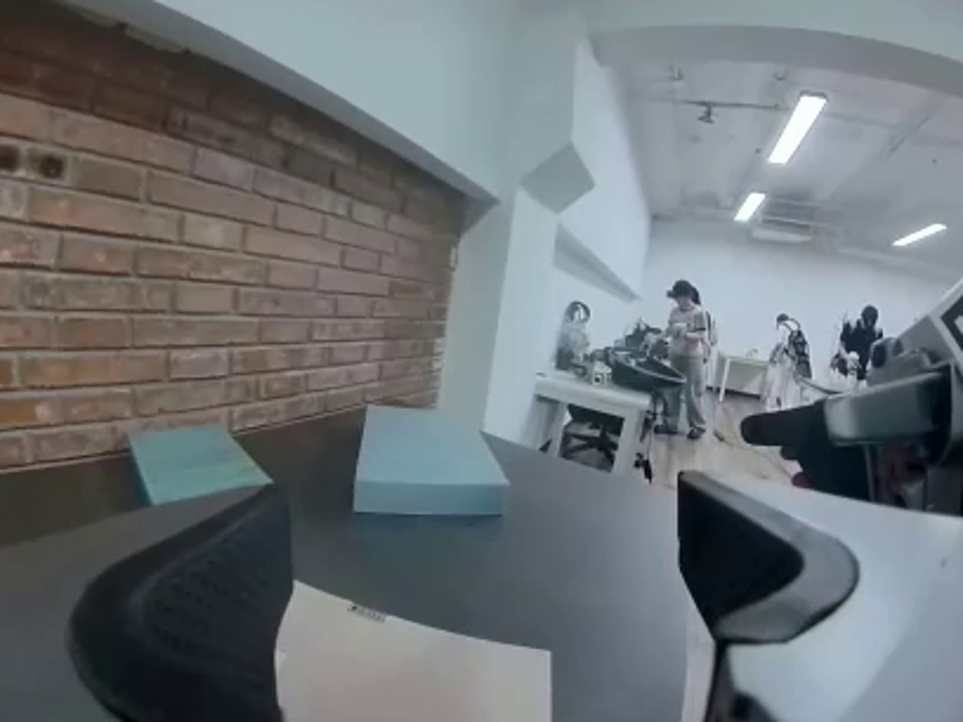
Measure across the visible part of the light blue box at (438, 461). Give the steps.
Real size: about 22.8 cm
Opposite edges: (360, 459), (500, 464)
Size in the image = sqrt((500 - 360)^2 + (464 - 459)^2) = 140 px
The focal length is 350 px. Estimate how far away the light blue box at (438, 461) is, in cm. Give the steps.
Distance = focal length * real size / size in the image = 350 * 22.8 / 140 = 57.0 cm
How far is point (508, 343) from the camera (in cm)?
120.1
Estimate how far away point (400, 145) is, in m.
0.763
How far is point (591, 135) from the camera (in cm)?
120.2
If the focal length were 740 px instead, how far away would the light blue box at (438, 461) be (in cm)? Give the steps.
Distance = focal length * real size / size in the image = 740 * 22.8 / 140 = 120.5 cm
